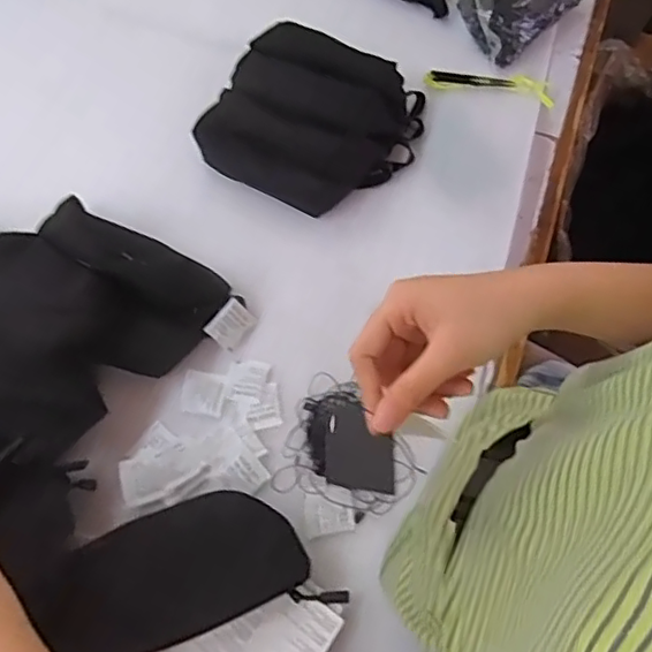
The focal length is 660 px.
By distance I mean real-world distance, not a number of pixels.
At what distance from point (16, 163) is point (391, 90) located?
0.468 m

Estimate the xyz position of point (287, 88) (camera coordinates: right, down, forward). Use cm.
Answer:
(-4.1, -25.8, 68.4)

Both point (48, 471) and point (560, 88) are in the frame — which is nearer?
point (48, 471)

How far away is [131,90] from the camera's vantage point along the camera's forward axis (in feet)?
2.691

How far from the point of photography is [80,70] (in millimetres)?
829

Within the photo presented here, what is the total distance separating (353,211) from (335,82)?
141mm

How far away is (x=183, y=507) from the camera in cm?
59.5

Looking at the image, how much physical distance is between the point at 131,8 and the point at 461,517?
751mm

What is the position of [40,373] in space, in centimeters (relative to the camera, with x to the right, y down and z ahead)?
(-23.4, 3.3, 59.4)

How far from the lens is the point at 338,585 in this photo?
23.02 inches

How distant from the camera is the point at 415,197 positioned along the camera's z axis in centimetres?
71.2

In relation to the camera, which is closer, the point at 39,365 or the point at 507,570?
the point at 507,570

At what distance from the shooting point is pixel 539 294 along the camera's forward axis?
1.206ft

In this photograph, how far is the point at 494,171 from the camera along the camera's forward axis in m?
0.714

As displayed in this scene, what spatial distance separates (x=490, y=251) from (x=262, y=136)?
279 mm

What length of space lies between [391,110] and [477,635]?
497 mm

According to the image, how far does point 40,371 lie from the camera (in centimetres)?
59.4

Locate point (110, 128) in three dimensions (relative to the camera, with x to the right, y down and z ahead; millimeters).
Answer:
(-266, -251, 823)

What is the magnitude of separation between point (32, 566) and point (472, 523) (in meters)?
0.344

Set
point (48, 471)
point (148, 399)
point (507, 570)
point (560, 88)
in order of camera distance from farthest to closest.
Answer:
point (560, 88) → point (148, 399) → point (48, 471) → point (507, 570)

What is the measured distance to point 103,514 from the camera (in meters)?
0.625

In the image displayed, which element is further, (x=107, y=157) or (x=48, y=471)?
(x=107, y=157)

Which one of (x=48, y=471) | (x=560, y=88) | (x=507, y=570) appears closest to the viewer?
(x=507, y=570)
